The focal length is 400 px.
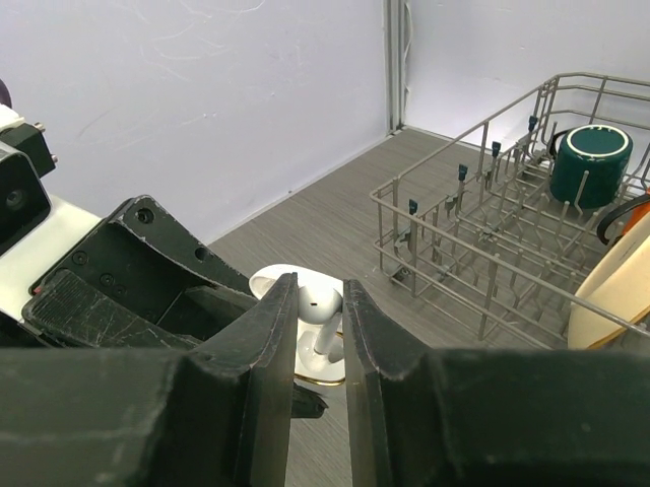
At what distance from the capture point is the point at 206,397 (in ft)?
0.15

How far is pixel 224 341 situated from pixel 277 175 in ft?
2.35

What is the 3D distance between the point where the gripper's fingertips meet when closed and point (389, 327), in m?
0.06

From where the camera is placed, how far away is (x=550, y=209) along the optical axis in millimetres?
589

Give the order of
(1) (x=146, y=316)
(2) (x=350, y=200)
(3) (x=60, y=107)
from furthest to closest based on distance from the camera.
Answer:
1. (2) (x=350, y=200)
2. (3) (x=60, y=107)
3. (1) (x=146, y=316)

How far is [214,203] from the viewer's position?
0.71 m

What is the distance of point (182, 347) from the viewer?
168 millimetres

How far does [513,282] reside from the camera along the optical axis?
45.8 cm

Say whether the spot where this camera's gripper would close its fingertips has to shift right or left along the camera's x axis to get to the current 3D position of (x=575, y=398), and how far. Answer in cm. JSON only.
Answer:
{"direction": "right", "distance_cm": 2.3}

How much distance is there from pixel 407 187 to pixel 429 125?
0.881 feet

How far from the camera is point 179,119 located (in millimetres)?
606

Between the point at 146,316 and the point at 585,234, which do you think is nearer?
the point at 146,316

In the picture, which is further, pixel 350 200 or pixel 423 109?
pixel 423 109

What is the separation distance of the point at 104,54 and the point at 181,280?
1.500ft

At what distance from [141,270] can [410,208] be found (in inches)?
13.31

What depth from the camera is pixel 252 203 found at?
0.77 metres

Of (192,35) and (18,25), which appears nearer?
(18,25)

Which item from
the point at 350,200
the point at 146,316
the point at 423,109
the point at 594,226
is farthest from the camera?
the point at 423,109

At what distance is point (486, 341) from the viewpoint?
0.45 m

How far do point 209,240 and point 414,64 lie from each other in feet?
1.85

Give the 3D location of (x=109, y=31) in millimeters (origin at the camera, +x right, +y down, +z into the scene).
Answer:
(-275, -267, 498)

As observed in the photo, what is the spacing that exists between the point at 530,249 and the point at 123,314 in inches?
19.57

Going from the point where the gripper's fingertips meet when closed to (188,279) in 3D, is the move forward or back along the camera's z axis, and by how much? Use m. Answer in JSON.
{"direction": "forward", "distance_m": 0.043}

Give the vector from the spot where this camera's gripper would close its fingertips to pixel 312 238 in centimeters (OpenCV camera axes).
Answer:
(-2.0, -2.4, 48.2)

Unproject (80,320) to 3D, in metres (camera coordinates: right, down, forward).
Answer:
(-0.097, 0.030, 0.156)

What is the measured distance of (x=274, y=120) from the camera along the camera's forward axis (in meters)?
0.72

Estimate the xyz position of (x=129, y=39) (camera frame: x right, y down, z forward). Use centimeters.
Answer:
(-25.8, -26.7, 51.5)
